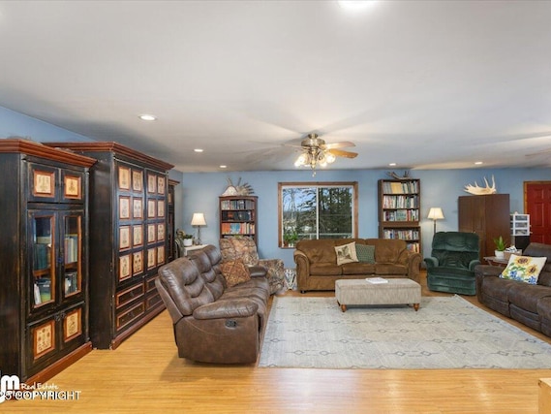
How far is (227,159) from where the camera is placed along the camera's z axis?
20.4 ft

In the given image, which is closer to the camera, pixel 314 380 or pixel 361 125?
pixel 314 380

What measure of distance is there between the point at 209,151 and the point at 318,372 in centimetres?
375

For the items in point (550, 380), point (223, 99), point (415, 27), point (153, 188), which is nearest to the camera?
point (550, 380)

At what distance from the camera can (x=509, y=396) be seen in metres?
2.56

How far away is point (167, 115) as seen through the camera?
3.45m

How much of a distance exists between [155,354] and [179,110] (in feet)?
8.27

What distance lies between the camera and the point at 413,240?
298 inches

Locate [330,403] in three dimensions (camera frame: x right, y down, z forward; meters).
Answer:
(0.42, 1.51, 2.50)

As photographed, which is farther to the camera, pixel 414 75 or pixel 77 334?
pixel 77 334

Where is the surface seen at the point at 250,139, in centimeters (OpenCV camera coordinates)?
(-34, -92, 448)

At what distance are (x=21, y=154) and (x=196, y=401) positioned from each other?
2.42 metres

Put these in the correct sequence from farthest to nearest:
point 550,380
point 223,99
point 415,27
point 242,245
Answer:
1. point 242,245
2. point 223,99
3. point 415,27
4. point 550,380

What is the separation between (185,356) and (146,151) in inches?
138

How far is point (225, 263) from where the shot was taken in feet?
15.9

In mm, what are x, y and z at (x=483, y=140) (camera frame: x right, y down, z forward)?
(2969, -952, 4593)

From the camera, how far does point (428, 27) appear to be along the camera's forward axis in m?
1.81

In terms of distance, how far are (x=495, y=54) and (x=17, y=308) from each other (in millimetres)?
3976

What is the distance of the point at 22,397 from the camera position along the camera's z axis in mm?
2684

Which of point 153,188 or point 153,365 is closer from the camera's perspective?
point 153,365

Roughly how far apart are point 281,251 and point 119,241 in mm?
4708

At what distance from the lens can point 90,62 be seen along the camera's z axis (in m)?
2.25

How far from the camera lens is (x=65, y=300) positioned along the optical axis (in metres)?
3.17
